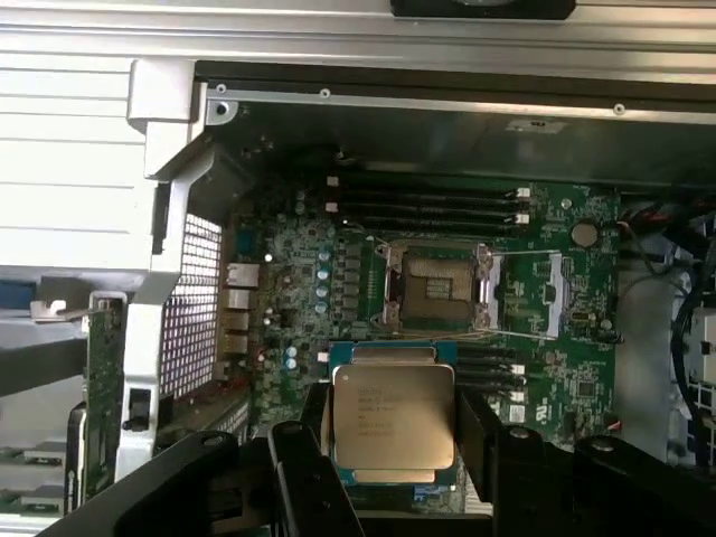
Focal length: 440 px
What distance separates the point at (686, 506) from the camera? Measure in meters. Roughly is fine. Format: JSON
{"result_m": 0.08}
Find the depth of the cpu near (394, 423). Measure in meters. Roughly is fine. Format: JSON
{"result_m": 0.14}
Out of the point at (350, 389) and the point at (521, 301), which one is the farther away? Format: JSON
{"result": "point at (521, 301)"}
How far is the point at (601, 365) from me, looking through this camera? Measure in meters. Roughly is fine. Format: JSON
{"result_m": 0.35}
